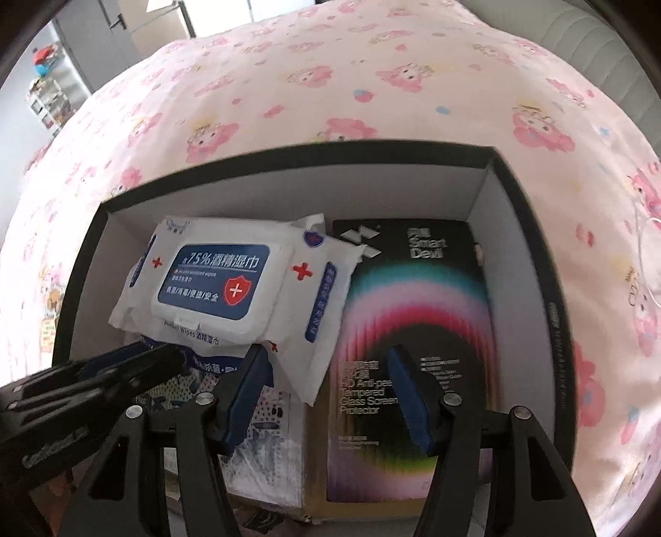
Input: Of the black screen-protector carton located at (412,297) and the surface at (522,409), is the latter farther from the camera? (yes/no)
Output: No
